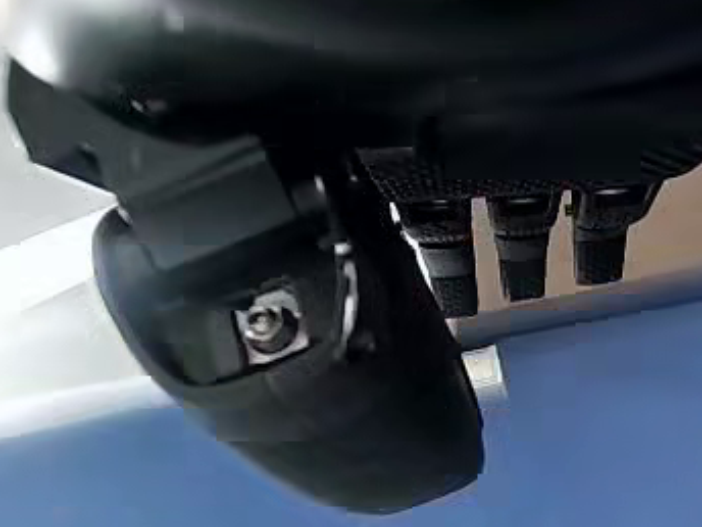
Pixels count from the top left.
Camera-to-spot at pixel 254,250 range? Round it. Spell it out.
six centimetres
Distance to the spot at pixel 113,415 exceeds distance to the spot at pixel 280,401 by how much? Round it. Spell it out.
seven centimetres
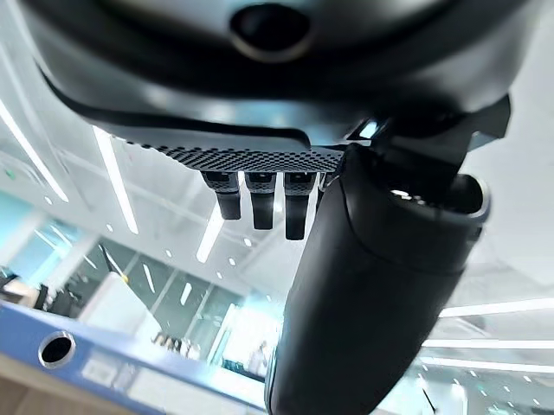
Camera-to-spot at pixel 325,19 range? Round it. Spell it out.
four centimetres
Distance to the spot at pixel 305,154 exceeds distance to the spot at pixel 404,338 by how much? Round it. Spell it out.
two centimetres
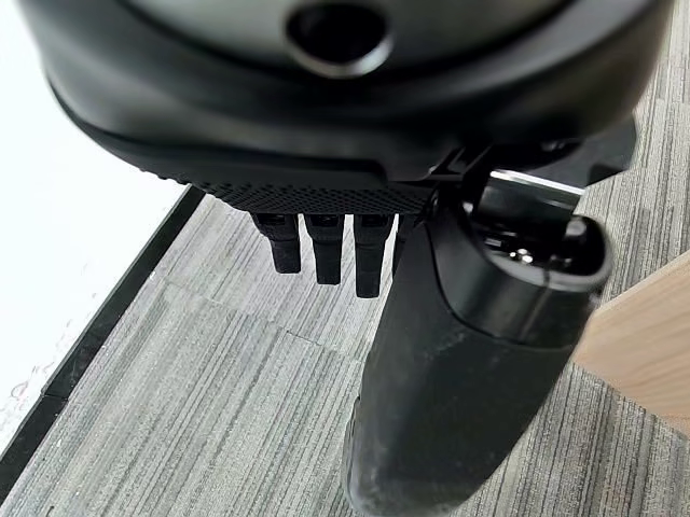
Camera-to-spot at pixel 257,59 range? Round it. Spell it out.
four centimetres
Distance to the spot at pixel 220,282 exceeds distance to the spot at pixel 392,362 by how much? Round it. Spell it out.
fifty-seven centimetres
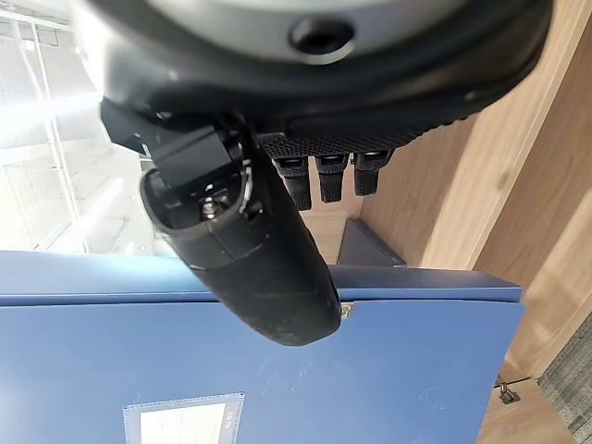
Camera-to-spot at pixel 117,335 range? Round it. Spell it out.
thirteen centimetres
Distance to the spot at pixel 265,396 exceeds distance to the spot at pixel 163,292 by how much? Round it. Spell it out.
three centimetres
